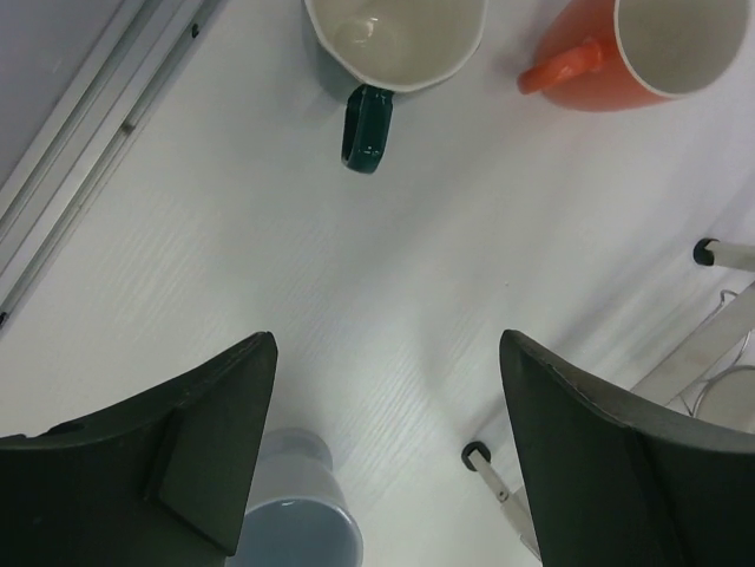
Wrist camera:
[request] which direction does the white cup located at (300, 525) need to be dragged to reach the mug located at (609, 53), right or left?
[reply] Right
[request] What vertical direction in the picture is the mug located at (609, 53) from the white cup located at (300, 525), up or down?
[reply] Up
